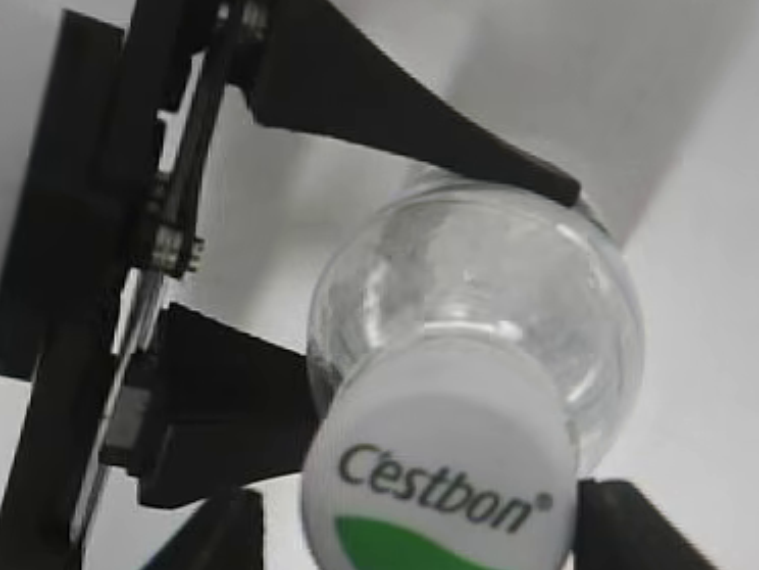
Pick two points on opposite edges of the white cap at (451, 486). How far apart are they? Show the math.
Real size ≈ 3.2 cm
Opposite edges: (302, 486), (574, 486)
Size in pixels = 574 - 302 = 272 px
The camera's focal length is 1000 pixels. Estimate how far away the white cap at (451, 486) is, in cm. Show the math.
Depth = focal length * real size / size in pixels = 1000 * 3.2 / 272 = 11.8 cm
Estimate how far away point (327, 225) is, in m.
0.288
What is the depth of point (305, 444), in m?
0.209
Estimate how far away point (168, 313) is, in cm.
22.7
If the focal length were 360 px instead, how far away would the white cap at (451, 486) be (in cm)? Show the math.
Depth = focal length * real size / size in pixels = 360 * 3.2 / 272 = 4.2 cm
